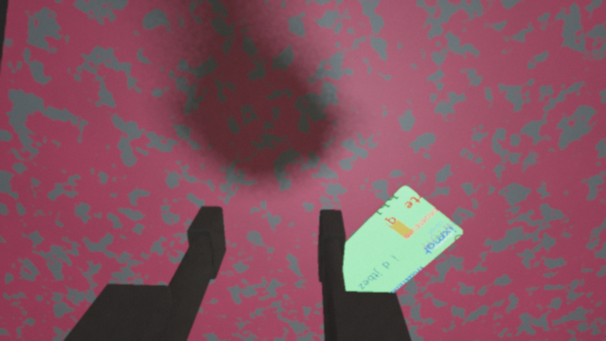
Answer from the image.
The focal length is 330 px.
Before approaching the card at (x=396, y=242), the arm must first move 0.073 m right and 0.056 m down.
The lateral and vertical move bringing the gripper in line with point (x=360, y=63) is 0.042 m right and 0.056 m up.
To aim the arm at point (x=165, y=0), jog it 0.059 m left and 0.087 m up.
